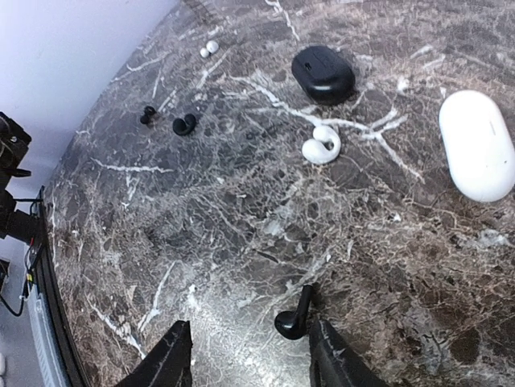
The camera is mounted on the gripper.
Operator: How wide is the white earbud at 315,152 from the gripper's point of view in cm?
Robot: around 2.0 cm
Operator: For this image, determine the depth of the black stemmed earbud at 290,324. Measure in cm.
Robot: around 13.0 cm
